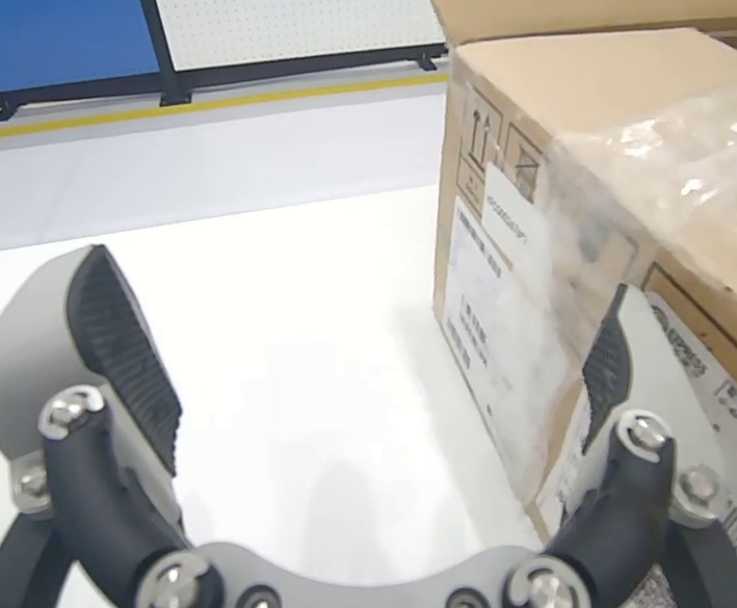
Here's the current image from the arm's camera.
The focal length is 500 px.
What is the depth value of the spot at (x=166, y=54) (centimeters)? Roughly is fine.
Roughly 200 cm from the viewpoint.
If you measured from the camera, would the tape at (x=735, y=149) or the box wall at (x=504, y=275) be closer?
The tape, by the look of it.
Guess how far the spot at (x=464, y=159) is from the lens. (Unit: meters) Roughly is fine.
Maybe 0.21 m.
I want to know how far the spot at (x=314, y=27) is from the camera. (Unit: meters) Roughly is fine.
The spot at (x=314, y=27) sits about 2.06 m away.
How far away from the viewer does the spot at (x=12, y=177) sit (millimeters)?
It's 1724 mm away.
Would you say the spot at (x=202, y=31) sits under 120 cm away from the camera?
No
